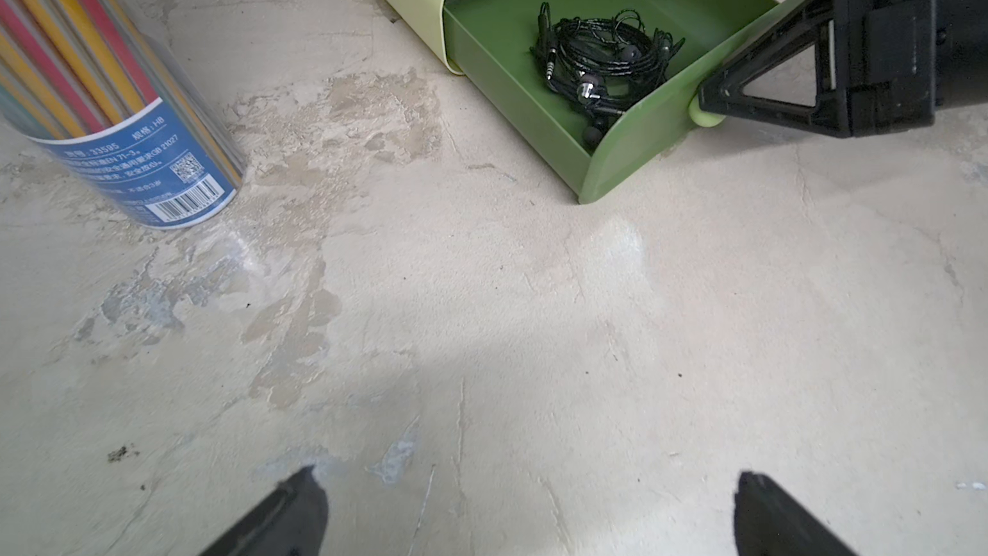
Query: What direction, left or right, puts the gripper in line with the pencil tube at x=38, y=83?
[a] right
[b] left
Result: b
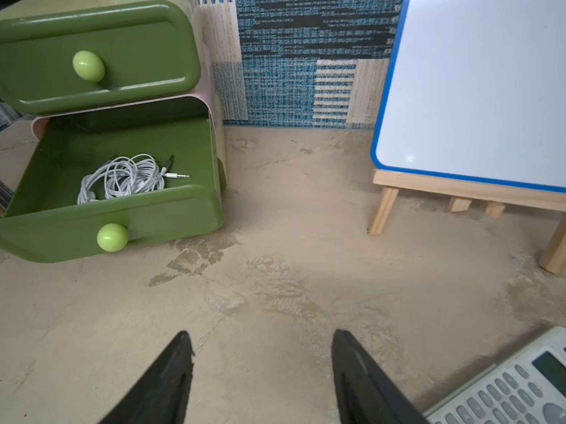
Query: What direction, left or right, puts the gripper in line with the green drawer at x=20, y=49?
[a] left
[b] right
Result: a
